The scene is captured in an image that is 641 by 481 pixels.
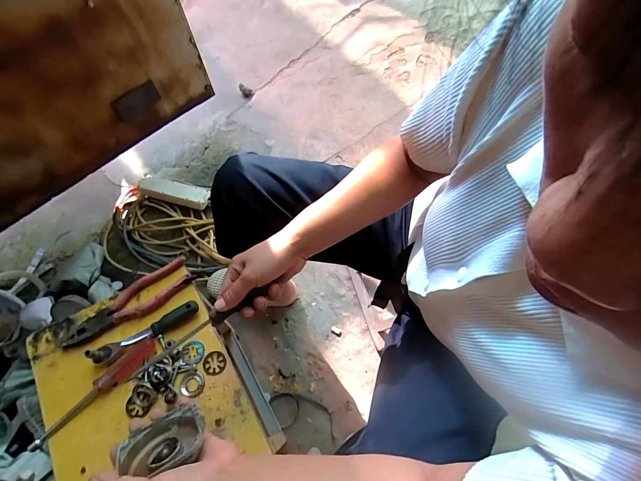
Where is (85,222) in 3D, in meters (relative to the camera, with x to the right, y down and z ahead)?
(-0.827, -0.065, 1.149)

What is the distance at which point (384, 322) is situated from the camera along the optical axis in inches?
33.95

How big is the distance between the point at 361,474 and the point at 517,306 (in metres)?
0.23

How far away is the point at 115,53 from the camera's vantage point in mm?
810

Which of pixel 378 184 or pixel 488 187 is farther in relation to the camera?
pixel 378 184

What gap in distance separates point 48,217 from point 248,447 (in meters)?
1.13

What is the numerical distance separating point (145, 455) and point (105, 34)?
0.88 m

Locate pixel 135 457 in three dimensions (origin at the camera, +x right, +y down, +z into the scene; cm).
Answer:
(-20.1, 23.6, 35.5)

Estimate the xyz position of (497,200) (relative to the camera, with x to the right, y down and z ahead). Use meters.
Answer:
(0.137, -0.031, 0.252)

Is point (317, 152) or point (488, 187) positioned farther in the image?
point (317, 152)

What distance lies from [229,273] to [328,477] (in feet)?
0.81

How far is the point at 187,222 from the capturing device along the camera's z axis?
1.02 m

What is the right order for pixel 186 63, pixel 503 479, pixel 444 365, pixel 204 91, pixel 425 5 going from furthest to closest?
pixel 425 5 → pixel 204 91 → pixel 186 63 → pixel 444 365 → pixel 503 479

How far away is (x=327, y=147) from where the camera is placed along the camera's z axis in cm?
120.1

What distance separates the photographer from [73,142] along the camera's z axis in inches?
35.74

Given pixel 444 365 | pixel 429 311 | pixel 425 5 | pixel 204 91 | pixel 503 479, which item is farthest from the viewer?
pixel 425 5

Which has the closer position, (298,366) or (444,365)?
(444,365)

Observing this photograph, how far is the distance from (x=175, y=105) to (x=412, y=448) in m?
1.10

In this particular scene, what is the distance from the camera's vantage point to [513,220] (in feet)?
0.79

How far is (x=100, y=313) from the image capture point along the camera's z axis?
479mm

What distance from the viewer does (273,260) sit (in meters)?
0.39

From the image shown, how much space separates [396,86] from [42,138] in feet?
3.92

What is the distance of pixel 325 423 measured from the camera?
0.81 metres
